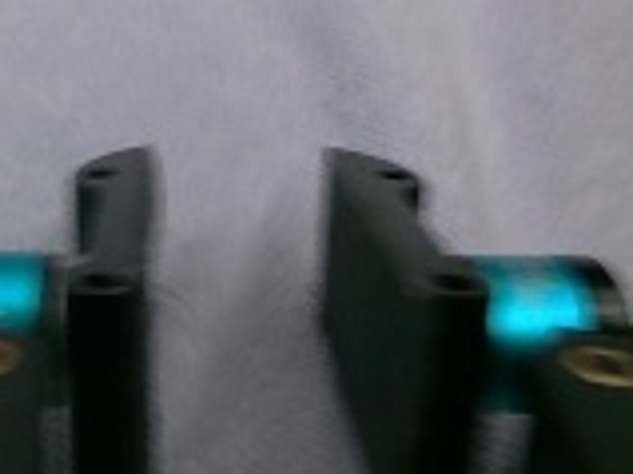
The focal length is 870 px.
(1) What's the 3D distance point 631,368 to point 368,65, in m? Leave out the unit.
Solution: 0.070
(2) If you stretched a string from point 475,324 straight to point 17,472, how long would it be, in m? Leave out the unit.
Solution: 0.041
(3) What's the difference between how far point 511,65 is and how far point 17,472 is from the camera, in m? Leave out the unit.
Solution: 0.087
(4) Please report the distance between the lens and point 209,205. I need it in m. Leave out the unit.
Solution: 0.114
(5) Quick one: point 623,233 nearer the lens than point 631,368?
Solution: No
